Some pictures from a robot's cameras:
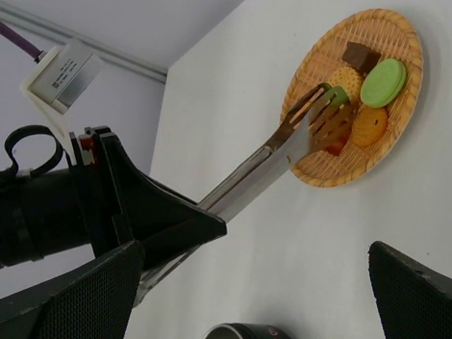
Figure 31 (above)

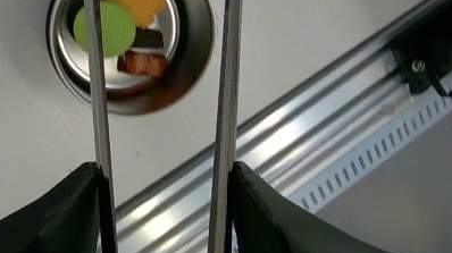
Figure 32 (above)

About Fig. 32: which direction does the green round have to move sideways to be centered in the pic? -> right
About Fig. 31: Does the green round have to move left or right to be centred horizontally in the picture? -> left
